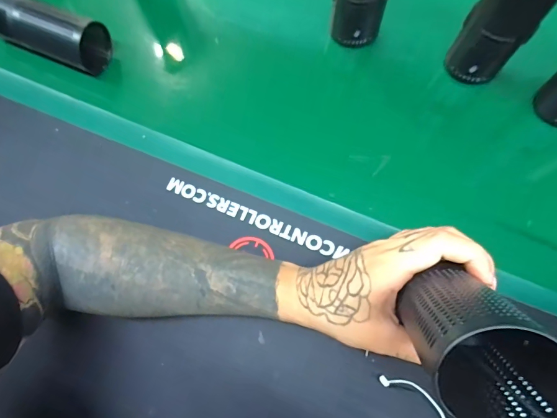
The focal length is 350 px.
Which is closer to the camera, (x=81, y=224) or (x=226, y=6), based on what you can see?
(x=81, y=224)

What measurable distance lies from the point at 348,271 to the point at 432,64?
333 millimetres

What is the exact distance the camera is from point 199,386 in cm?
29.7

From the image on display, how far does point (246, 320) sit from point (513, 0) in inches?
14.79

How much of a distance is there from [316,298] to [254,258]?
0.060 metres

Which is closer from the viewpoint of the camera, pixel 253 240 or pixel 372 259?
pixel 372 259

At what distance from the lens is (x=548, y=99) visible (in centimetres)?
39.0

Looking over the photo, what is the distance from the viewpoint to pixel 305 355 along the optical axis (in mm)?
302

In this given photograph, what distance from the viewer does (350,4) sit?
1.315 feet

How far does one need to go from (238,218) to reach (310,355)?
145 mm

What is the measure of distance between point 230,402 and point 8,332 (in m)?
0.190

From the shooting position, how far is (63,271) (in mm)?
253

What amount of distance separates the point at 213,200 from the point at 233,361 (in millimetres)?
158

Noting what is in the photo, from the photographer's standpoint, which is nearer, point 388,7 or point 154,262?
point 154,262

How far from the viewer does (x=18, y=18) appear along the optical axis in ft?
1.347

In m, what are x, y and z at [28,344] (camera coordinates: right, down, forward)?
(-0.238, 0.129, 0.294)

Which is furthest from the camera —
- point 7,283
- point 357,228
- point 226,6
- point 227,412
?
point 226,6

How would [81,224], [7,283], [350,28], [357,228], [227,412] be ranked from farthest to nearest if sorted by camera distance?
1. [350,28]
2. [357,228]
3. [227,412]
4. [81,224]
5. [7,283]

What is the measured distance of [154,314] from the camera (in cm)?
27.9

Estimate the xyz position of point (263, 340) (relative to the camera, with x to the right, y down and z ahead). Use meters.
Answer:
(-0.014, 0.120, 0.308)

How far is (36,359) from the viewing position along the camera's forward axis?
298 millimetres

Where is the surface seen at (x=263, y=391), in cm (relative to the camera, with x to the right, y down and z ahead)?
(-1.4, 16.3, 30.0)

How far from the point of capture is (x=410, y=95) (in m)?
0.499
